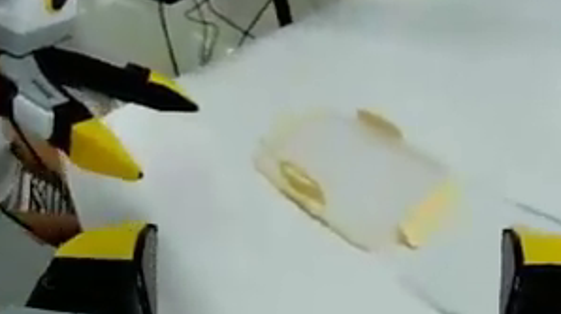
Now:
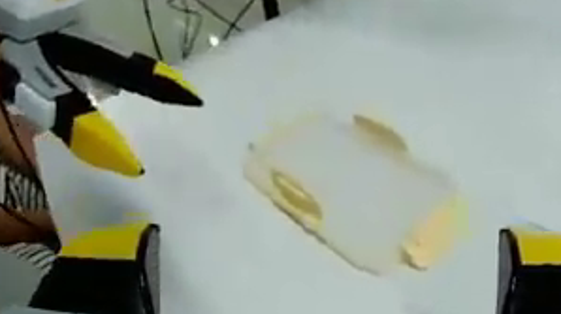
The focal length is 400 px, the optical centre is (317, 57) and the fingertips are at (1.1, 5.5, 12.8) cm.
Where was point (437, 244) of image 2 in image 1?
[430, 223]
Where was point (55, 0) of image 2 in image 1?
[49, 15]
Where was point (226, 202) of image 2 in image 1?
[235, 194]
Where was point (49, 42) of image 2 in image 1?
[45, 56]
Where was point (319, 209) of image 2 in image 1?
[322, 195]
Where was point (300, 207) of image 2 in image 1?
[305, 193]
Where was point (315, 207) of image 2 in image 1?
[319, 193]
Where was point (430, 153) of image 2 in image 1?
[425, 141]
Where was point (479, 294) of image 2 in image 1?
[480, 282]
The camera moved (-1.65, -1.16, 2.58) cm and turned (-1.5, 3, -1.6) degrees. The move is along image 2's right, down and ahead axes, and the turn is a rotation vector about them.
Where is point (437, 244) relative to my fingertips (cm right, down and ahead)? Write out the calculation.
In image 1: (430, 223)
Lens distortion: large, but it has little effect on this depth
With the camera's turn undone = (430, 223) rotated by (1.5, -3, 1.6) degrees = (402, 212)
Shift in x = 402 − 437 = -35 px
Pixels from centre = 402 − 317 = 85 px
Depth = (focal length × move right − pixels from centre × move ahead) / shift = (400 × (-1.65) − 85 × 2.58) / (-35) = (-660 − 219.3) / (-35) = -879.3 / (-35) = 25.1 cm
Right of the camera ≈ 8.4 cm
Down from the camera ≈ 13.2 cm
Offset = (right, down, depth) − fingertips = (8.4, 13.2, 25.1) − (1.1, 5.5, 12.8) = (7.3, 7.7, 12.3) cm
Between the fingers? no
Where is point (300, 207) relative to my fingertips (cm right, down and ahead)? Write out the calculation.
In image 1: (305, 193)
Lens distortion: too large to triangulate
Depth by eye ≈ 27.8 cm
Right of the camera ≈ -1.3 cm
Down from the camera ≈ 11.0 cm
Offset = (right, down, depth) − fingertips = (-1.3, 11.0, 27.8) − (1.1, 5.5, 12.8) = (-2.4, 5.5, 15.0) cm
Between the fingers? no
